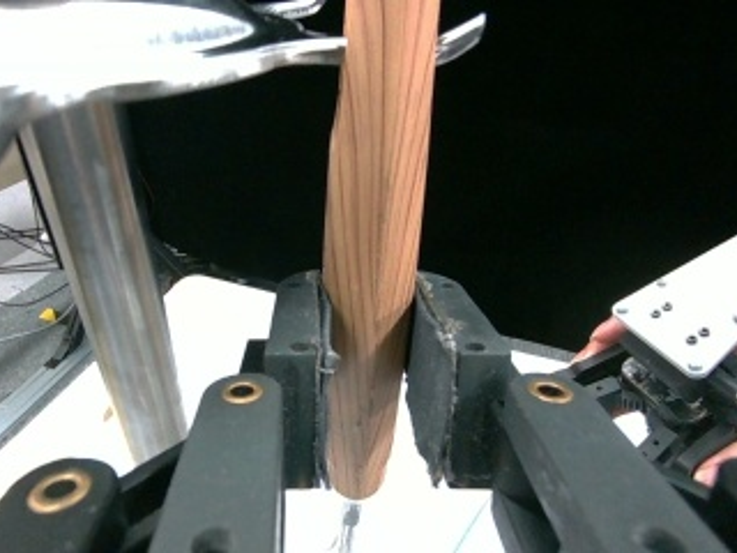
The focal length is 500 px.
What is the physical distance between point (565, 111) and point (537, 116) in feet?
0.16

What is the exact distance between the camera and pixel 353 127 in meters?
0.08

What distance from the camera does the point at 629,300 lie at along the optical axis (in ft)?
0.92

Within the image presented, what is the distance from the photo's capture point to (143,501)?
0.205 feet

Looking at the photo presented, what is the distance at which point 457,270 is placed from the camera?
123.8 cm

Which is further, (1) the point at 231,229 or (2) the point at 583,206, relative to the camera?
(1) the point at 231,229

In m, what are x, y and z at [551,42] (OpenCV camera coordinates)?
(0.334, -0.430, 0.949)

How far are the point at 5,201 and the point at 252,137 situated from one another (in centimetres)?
100.1

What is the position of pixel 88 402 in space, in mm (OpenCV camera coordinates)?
(-305, 137, 517)

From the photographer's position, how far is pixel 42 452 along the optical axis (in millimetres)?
463

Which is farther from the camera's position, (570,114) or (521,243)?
(521,243)

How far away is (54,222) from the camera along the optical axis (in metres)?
0.09

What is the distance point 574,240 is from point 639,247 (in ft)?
0.39

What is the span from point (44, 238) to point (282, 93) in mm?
1126

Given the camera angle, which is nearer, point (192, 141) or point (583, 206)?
point (583, 206)

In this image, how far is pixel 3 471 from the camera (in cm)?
44.4

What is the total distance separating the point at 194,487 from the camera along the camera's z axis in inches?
2.04
